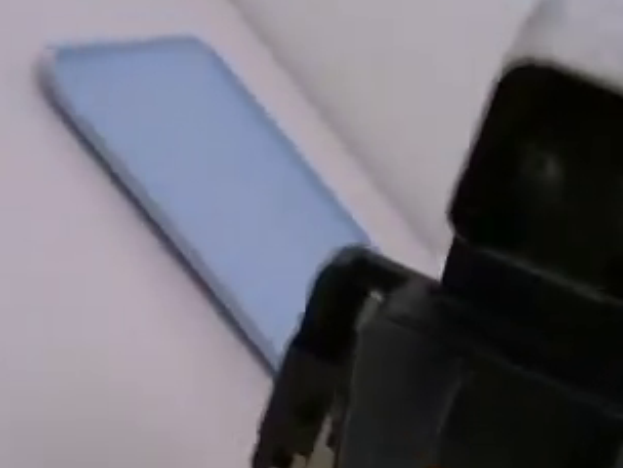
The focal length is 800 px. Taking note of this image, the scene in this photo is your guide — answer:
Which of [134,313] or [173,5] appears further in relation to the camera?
[173,5]

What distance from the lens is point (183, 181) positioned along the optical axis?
1.793 ft

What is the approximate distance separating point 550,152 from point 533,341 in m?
0.045

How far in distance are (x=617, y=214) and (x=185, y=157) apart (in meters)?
0.458

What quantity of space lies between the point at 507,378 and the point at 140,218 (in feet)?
1.189

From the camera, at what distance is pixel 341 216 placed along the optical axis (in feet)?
2.422

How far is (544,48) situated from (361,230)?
63.3 centimetres

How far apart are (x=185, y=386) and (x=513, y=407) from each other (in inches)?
11.45

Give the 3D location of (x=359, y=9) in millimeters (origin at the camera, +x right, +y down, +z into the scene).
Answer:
(51, -238, 871)

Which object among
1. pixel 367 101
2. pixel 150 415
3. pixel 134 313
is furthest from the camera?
pixel 367 101

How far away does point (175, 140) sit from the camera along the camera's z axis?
1.881 feet

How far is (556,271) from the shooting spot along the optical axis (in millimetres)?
148

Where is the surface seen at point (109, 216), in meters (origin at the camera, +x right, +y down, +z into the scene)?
(-0.115, -0.010, 0.455)

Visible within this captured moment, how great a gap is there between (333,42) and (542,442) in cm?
77.9

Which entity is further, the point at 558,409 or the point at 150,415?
the point at 150,415

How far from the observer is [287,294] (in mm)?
562

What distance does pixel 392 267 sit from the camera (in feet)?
0.587

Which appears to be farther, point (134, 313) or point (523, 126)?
point (134, 313)

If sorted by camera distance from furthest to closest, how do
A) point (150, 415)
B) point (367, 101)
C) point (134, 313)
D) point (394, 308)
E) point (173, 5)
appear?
point (367, 101) > point (173, 5) > point (134, 313) > point (150, 415) > point (394, 308)

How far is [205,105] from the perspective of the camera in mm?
656

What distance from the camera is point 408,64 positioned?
2.865ft

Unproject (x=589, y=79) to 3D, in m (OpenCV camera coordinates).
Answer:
(0.042, -0.023, 0.124)

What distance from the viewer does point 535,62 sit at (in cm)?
12.6
